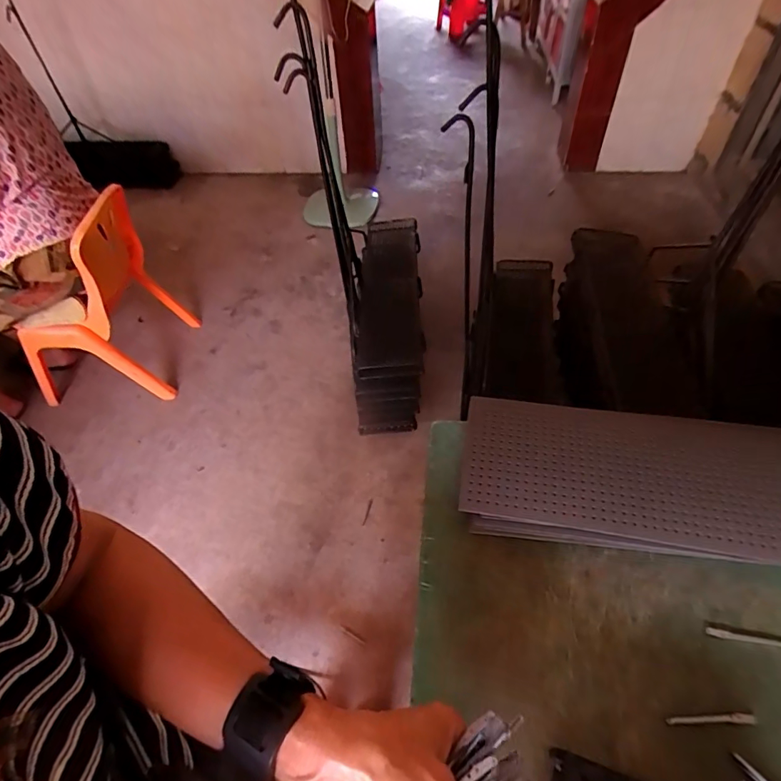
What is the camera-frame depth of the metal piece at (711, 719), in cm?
36.9
